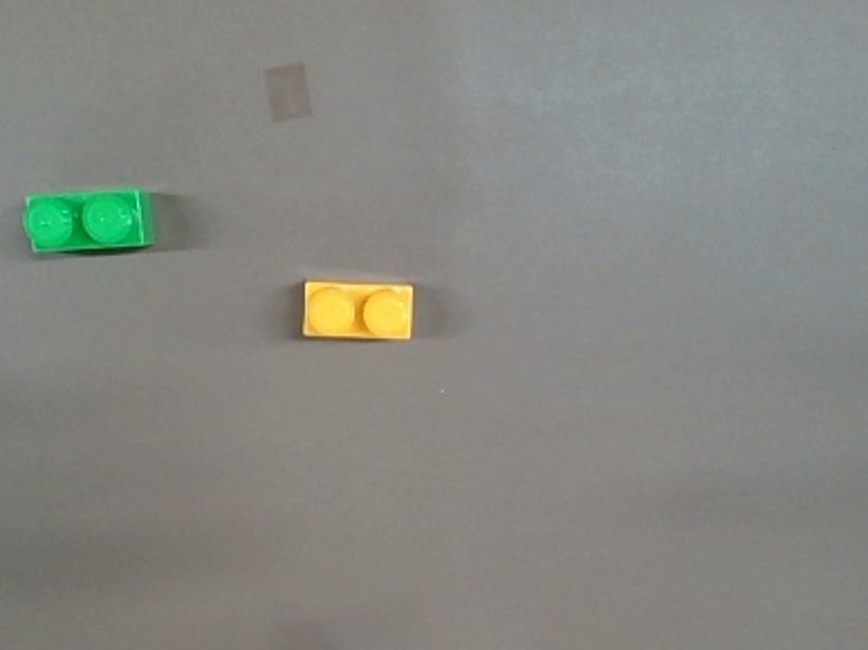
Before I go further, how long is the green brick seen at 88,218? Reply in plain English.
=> It's about 68 millimeters long.
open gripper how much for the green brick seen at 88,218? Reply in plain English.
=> About 31 millimeters, judging by the image.
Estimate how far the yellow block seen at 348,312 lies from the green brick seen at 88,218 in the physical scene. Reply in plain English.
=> Best guess: 151 millimeters.
